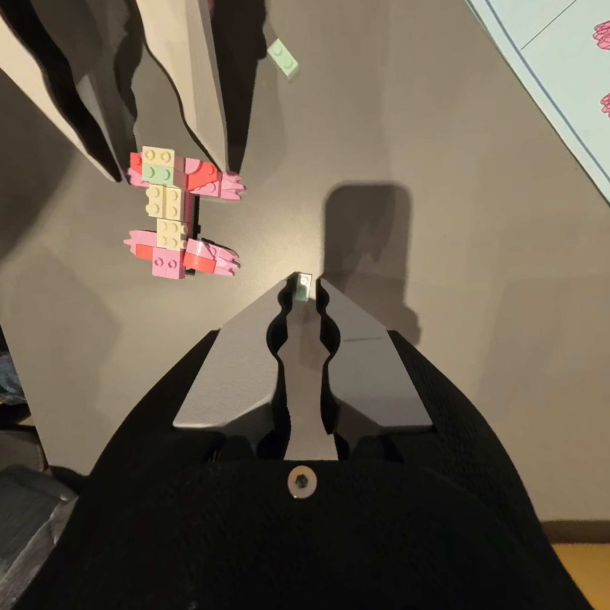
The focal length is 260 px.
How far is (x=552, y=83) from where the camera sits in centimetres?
12.7

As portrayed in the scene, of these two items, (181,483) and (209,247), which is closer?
(181,483)

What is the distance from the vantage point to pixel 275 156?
0.144 meters

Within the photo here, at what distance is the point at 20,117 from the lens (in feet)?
0.500

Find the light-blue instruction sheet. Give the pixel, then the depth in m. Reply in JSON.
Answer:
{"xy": [561, 76], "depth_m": 0.126}

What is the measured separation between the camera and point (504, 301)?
5.81 inches

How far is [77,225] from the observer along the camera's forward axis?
16.2cm

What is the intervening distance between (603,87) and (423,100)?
0.278ft

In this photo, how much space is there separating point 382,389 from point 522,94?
16.6 cm

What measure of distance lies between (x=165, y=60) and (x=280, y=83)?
0.206 ft

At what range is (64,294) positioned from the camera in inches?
6.73

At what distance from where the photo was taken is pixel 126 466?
56 millimetres

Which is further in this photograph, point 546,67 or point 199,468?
point 546,67

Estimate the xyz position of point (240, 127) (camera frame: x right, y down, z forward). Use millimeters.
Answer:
(-36, -99, 143)

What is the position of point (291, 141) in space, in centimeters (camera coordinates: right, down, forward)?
(-0.8, -9.1, 14.2)

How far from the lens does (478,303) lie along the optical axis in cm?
14.9

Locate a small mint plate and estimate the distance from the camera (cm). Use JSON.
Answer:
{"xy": [303, 287], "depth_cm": 15.5}

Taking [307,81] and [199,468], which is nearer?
[199,468]

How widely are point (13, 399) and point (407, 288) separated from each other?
0.514 m
